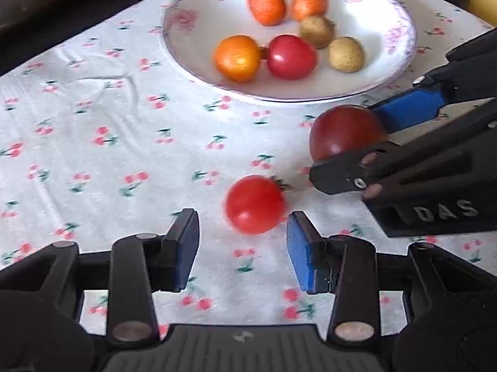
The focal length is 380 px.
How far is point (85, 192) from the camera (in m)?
0.20
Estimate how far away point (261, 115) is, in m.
0.24
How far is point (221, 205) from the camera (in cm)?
19.3
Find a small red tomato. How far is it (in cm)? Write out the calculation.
Pixel: (254, 203)
Edges: (224, 212), (285, 197)
Size in the image = √((285 − 224)² + (212 − 197)²) = 63 px
Physical size ≈ 2.9 cm
Depth = focal length × physical size / size in the image = 380 × 2.9 / 63 = 17.5 cm
